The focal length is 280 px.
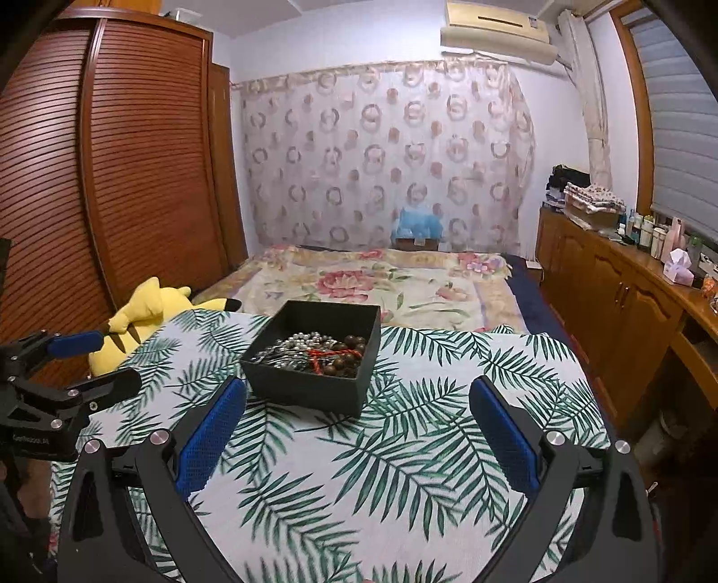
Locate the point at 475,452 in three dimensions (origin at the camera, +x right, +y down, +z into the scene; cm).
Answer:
(10.8, 13.9, 21.2)

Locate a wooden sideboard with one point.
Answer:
[628,305]

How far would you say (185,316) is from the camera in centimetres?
46.0

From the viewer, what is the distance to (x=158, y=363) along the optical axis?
0.343m

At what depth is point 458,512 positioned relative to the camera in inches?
6.46

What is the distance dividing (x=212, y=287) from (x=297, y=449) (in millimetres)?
1072

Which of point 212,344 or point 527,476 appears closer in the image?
point 527,476

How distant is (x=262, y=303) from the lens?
1070 millimetres

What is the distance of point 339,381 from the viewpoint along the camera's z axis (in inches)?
9.49

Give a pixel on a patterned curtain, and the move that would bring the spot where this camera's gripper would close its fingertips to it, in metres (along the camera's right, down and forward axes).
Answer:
(382, 157), offset (0.178, -1.111, 1.723)

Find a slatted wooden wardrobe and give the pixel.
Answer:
(112, 157)

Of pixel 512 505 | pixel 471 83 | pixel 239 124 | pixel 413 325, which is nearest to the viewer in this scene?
pixel 512 505

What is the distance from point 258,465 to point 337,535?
0.330ft

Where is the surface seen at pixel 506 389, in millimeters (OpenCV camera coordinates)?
(170, 100, 272)

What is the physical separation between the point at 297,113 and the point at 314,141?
0.957 feet

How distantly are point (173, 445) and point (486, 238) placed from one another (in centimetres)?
220.2

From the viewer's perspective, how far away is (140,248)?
81.9 centimetres

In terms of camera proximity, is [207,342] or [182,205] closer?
[207,342]

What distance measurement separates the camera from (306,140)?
6.125 ft

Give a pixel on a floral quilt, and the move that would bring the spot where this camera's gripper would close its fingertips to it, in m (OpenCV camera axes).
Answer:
[386,280], offset (0.124, -0.130, 1.081)

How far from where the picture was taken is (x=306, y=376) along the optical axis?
0.813 feet
